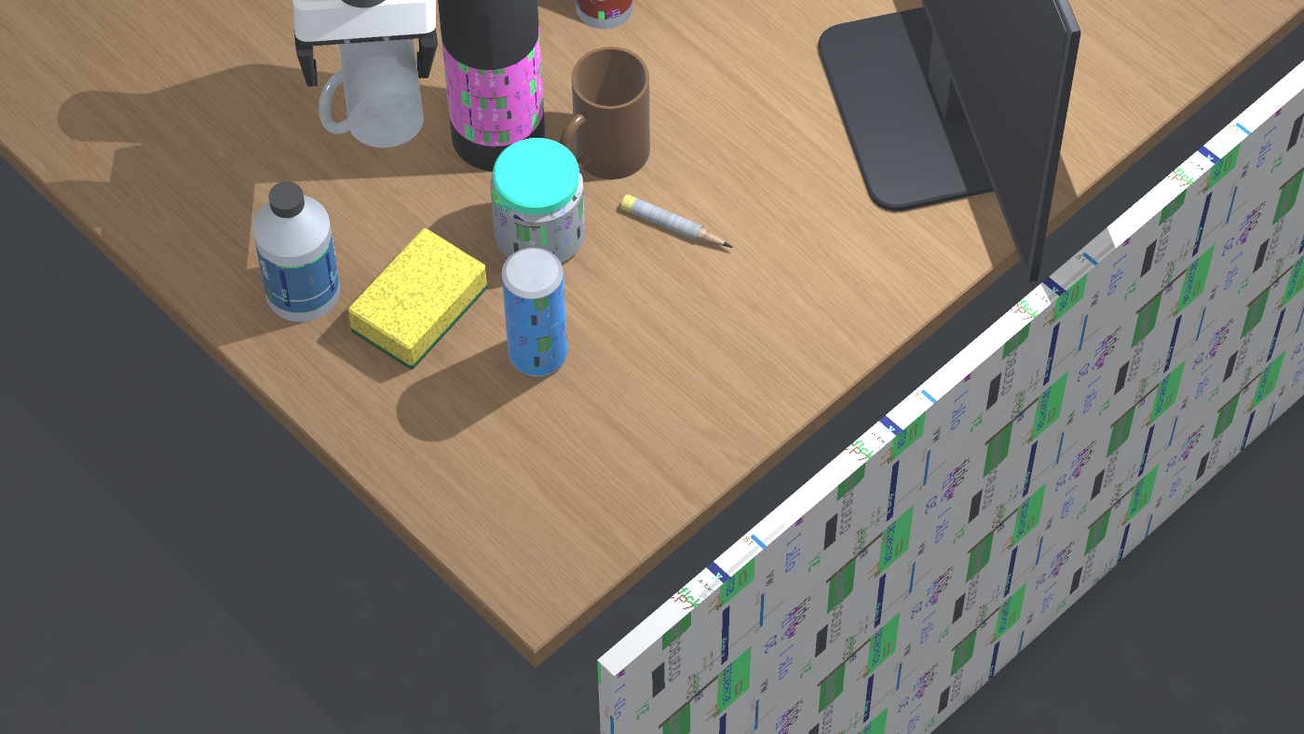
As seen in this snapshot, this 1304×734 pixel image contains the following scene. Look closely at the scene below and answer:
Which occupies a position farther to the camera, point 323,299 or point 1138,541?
point 1138,541

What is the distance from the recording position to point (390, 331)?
2.826 meters

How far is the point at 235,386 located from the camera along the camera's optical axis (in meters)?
3.549

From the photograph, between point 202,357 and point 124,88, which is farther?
point 202,357

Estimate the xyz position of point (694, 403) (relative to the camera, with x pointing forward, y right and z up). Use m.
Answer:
(2.827, 0.038, -0.033)

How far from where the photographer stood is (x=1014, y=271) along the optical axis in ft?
11.890

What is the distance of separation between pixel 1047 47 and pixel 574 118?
0.513m

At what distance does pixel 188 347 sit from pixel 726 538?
650 millimetres

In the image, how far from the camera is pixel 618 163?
2.937 meters

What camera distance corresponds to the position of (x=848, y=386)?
111.67 inches

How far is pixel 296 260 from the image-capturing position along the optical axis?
279.3 cm

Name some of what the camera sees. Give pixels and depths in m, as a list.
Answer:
- marker (670,220): 2.916 m
- sponge (417,298): 2.845 m

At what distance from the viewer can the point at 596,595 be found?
272.6 cm

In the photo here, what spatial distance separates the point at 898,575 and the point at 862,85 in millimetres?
468

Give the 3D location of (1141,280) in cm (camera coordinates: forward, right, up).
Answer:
(286.1, 44.0, 7.7)

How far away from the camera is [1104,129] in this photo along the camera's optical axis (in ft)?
9.793

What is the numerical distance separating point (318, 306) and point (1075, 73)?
75.4 centimetres

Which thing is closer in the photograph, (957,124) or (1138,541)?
(957,124)
